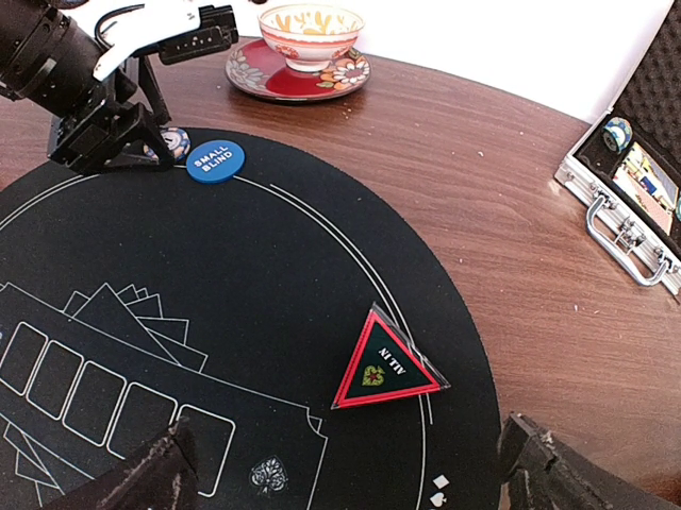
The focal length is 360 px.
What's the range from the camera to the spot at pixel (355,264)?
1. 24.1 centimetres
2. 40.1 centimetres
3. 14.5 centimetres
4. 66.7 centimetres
1.
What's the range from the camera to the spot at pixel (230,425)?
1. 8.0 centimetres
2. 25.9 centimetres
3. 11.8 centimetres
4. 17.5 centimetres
4.
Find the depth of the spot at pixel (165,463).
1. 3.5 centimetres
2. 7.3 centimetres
2.
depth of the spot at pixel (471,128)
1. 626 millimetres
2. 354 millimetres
2.
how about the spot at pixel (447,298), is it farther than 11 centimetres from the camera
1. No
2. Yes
2.
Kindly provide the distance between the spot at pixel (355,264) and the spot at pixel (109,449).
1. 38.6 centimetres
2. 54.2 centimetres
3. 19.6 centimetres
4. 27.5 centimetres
3.
